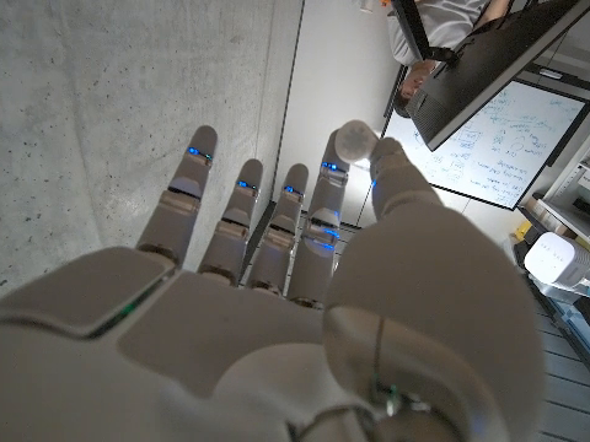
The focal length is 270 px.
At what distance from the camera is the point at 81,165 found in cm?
51.2

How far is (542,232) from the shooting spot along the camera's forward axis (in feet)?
6.25

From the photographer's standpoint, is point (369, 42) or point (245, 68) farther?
point (369, 42)

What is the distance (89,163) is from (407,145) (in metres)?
1.95

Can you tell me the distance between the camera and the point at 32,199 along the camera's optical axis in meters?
0.44

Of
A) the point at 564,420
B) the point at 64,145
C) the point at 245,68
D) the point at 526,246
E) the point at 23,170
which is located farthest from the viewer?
the point at 526,246

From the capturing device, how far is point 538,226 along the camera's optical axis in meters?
1.94

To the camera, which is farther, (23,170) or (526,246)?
(526,246)

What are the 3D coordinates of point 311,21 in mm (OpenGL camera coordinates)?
(131, 1336, -2003)

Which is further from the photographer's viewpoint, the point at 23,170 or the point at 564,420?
the point at 564,420

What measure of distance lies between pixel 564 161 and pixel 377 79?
57.84 inches

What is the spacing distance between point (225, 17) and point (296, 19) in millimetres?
1269

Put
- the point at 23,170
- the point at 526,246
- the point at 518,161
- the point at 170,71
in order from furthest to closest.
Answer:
the point at 526,246, the point at 518,161, the point at 170,71, the point at 23,170

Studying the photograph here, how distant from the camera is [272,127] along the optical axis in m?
1.96

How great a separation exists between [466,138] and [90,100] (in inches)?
82.40

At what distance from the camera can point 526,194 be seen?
2.07 m

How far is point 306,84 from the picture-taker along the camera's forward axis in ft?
7.21

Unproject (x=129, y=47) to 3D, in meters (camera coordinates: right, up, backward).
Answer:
(-0.313, 0.307, -0.551)

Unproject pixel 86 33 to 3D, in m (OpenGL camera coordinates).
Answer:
(-0.327, 0.274, -0.461)

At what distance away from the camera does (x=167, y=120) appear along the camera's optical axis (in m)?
0.73

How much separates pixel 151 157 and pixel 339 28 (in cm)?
185.0

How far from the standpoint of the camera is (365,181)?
7.958 feet

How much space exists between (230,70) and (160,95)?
435 mm
